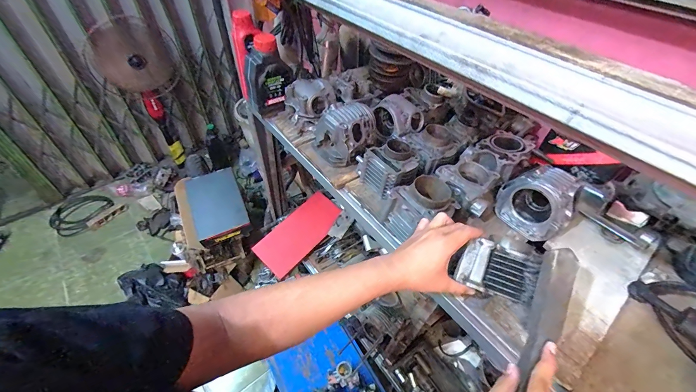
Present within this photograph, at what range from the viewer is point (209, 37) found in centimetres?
157.9

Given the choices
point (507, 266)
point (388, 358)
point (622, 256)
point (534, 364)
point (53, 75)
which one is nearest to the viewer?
point (534, 364)

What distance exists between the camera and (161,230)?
1.757m

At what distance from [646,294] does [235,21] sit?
960 mm

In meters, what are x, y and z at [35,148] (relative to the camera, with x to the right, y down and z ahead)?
(-1.847, -0.278, 1.773)

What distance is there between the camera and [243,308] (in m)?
0.375

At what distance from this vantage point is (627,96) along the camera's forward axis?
8.56 inches

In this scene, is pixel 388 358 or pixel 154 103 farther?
pixel 154 103

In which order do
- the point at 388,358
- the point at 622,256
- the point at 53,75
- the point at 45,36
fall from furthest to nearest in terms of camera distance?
1. the point at 53,75
2. the point at 45,36
3. the point at 388,358
4. the point at 622,256

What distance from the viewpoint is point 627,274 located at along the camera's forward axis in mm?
555

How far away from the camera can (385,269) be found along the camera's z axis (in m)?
0.423

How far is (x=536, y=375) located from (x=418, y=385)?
64.6cm

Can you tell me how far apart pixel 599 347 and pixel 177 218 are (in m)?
1.549

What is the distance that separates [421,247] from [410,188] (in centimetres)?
16.5

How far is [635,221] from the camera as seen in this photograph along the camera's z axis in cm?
62.8

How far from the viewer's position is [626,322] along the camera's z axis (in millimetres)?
496

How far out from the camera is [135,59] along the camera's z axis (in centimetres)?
150.8

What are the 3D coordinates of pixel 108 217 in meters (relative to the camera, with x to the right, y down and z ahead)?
(-1.436, 0.131, 1.800)

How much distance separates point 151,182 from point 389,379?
5.979 feet

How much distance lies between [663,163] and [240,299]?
424 mm

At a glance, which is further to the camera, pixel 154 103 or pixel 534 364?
pixel 154 103

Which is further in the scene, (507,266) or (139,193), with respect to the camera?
(139,193)

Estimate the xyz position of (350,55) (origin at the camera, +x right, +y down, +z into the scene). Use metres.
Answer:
(0.011, -0.532, 1.138)
